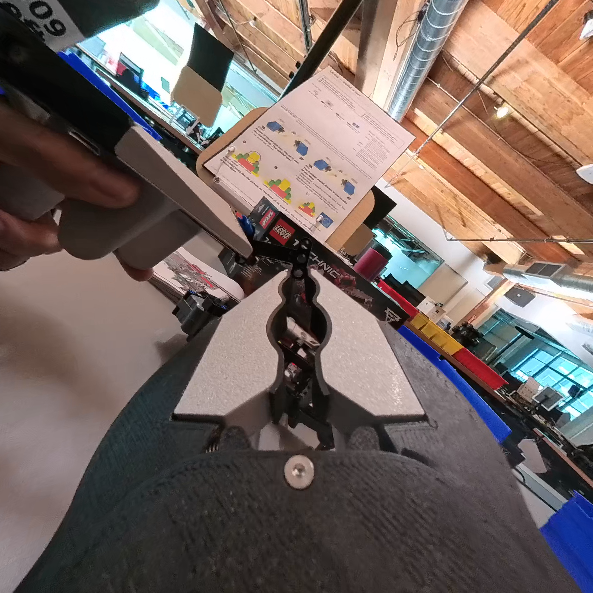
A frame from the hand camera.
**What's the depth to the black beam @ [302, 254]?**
13.8 cm

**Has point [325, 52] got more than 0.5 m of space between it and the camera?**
yes

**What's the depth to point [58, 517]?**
10.7 cm

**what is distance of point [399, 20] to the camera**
244.1 cm

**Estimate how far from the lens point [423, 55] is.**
234.8 cm

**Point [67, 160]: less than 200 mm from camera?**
yes

